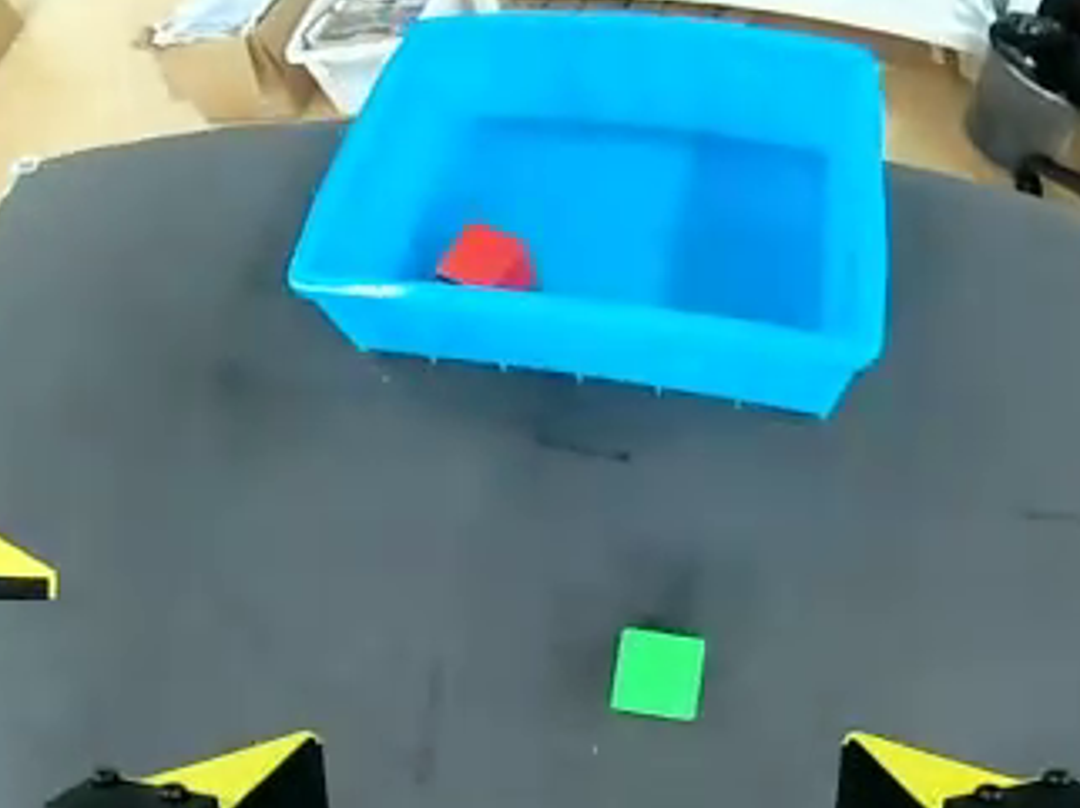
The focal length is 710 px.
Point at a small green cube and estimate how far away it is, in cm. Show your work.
Position in the image: (655, 668)
Endpoints: (652, 717), (665, 634)
Size in pixels = √((665 - 652)² + (717 - 634)²) = 84 px
Real size ≈ 3.0 cm
Depth = focal length × real size / size in pixels = 710 × 3.0 / 84 = 25.4 cm
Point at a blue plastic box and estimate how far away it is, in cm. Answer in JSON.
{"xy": [685, 169], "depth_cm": 32.5}
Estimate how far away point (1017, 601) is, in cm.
26.2
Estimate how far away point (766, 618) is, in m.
0.271
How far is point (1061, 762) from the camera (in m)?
0.242
